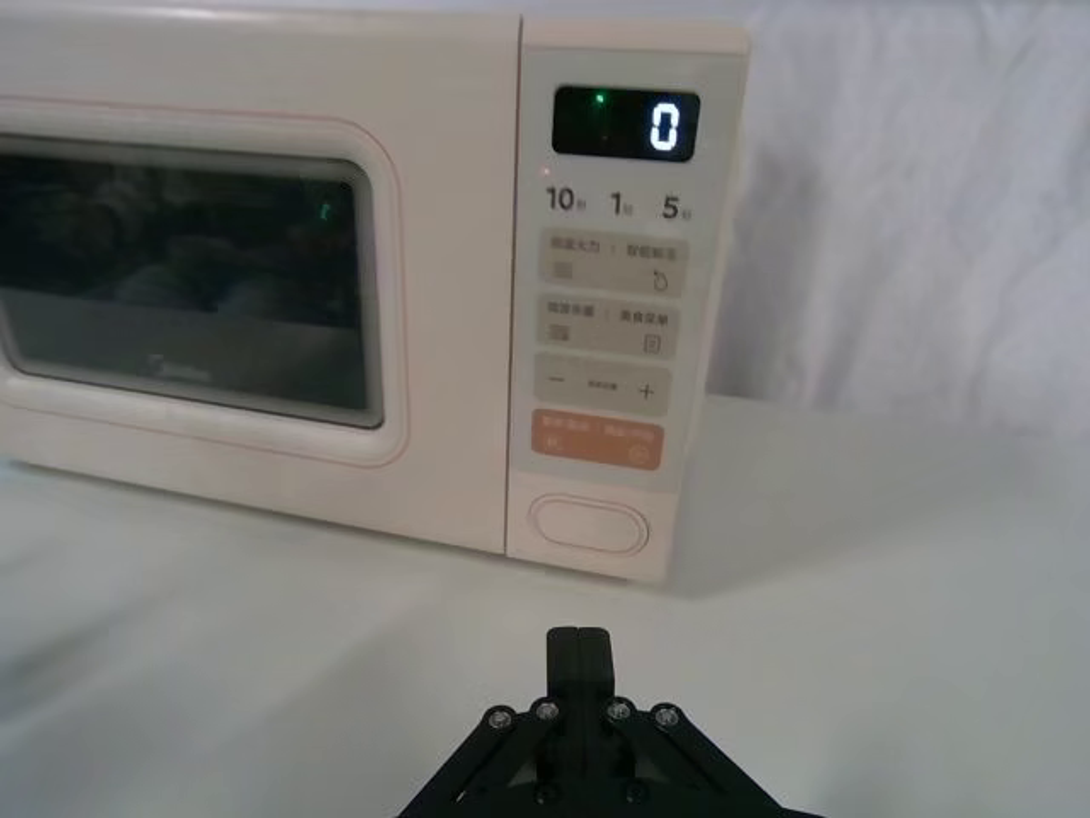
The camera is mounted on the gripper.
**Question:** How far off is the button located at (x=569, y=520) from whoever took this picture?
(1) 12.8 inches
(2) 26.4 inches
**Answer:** (1)

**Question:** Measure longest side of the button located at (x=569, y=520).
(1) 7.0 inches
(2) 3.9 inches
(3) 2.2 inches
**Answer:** (3)

